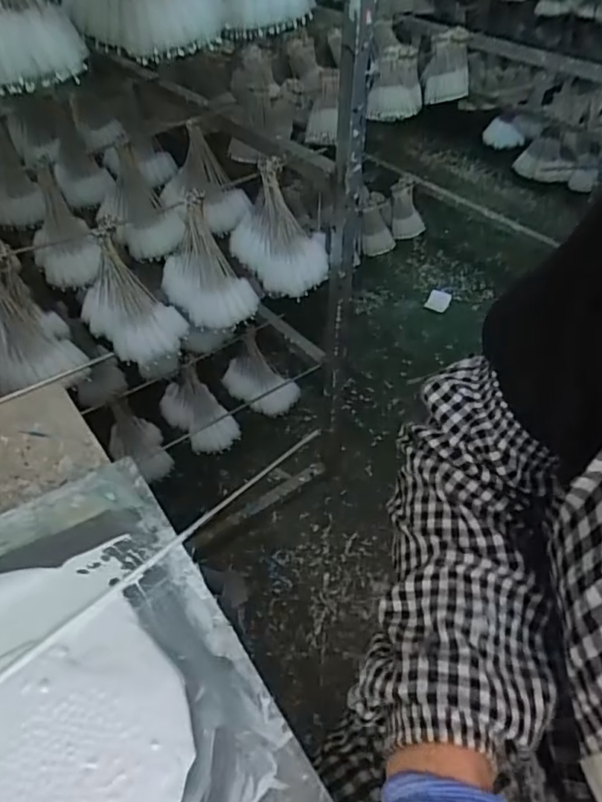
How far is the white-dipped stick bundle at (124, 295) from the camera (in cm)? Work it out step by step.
Edges: (93, 233), (180, 346)
Actual size: about 21.8 cm
Size in the image = sqrt((180 - 93)^2 + (346 - 233)^2) = 143 px
Focal length: about 590 px
Distance = focal length * actual size / size in the image = 590 * 21.8 / 143 = 89.9 cm
